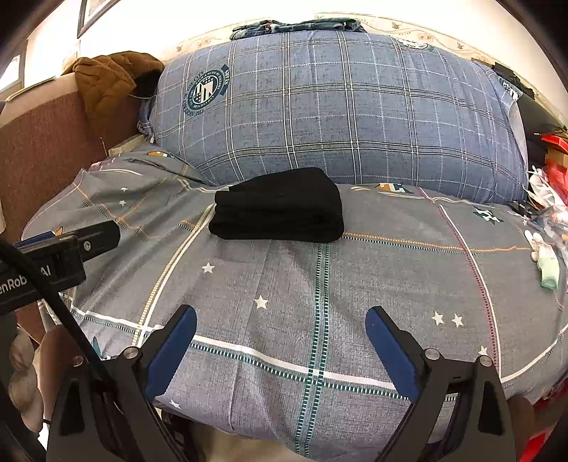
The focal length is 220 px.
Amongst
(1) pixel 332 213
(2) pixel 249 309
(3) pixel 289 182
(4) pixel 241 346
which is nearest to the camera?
(4) pixel 241 346

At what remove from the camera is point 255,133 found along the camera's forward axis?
499mm

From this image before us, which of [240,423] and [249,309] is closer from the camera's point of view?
[240,423]

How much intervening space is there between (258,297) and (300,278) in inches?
2.17

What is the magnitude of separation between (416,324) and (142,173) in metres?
0.62

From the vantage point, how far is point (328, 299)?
233 mm

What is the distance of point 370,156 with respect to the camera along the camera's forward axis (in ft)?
1.53

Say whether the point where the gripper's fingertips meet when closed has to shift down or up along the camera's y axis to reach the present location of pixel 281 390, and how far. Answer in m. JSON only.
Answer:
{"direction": "down", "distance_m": 0.100}

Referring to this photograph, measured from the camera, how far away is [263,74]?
0.44m

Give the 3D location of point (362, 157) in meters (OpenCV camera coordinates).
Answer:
(0.199, -0.211, 0.471)

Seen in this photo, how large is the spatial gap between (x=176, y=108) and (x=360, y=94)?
0.52m

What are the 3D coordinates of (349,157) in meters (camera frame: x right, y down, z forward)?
(0.167, -0.211, 0.478)

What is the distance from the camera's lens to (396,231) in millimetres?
307

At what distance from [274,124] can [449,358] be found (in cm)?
56.4

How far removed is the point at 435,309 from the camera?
199mm

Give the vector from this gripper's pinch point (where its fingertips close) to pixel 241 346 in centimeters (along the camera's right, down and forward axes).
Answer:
(-4.1, 6.8, 7.8)

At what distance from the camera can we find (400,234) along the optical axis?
0.981ft

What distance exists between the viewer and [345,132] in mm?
456

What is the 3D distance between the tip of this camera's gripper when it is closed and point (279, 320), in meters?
0.10

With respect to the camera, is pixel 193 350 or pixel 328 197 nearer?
pixel 193 350

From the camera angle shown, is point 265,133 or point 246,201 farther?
point 265,133

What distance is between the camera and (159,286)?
10.91 inches

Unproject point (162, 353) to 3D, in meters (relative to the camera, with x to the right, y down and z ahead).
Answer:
(-0.045, 0.041, 0.068)

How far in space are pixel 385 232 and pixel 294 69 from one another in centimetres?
45.6

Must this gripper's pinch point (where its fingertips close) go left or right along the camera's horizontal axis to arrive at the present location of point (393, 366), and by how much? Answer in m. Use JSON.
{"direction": "right", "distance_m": 0.045}

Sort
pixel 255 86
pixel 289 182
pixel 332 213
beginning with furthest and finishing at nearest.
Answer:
1. pixel 255 86
2. pixel 289 182
3. pixel 332 213

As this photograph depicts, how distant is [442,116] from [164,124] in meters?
0.79
